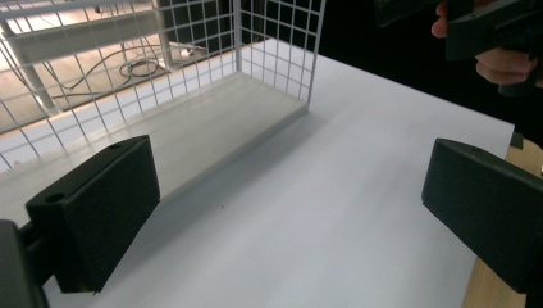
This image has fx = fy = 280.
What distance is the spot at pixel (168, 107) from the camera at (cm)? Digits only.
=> 39.9
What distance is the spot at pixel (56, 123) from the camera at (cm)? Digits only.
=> 36.1
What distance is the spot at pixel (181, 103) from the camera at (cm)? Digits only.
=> 40.8
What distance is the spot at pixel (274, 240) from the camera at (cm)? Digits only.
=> 26.3
